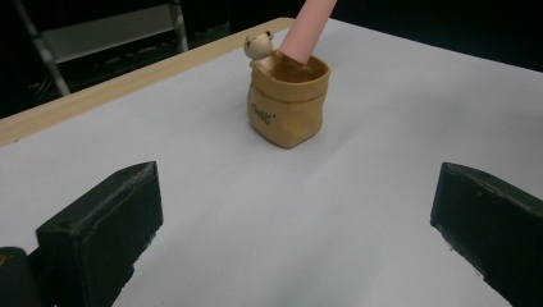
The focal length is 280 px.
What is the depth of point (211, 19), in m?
2.220
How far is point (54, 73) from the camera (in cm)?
135.5
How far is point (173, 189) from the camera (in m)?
0.253
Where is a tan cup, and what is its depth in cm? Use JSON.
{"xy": [287, 90], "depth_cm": 24.8}
